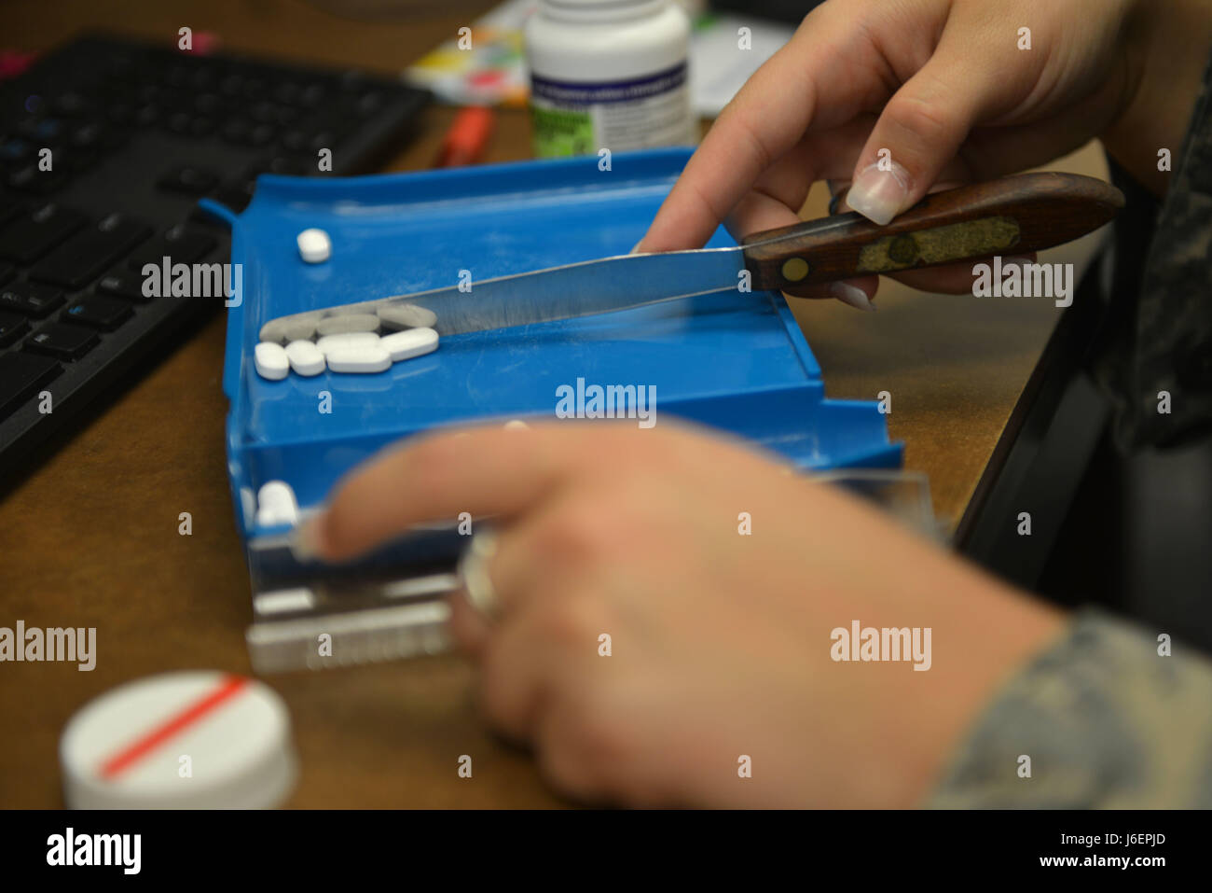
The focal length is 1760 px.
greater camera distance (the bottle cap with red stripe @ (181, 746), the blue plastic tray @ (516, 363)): the blue plastic tray
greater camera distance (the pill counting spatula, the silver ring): the pill counting spatula
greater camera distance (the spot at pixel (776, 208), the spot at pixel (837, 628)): the spot at pixel (776, 208)
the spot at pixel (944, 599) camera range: 13 in
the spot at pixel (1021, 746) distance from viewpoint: 13 in
